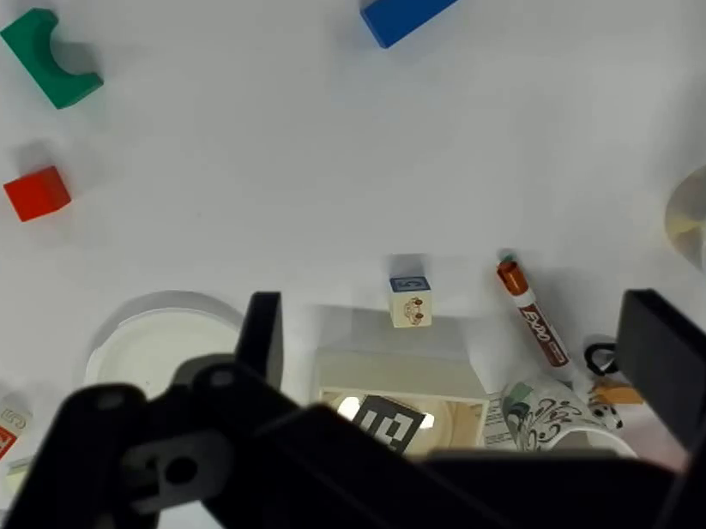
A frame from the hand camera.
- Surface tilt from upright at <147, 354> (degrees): 84
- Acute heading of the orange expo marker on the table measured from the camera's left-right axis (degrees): 59
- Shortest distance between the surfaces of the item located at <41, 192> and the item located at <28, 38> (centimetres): 5
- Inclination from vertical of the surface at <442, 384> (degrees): 0
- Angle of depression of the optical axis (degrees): 70
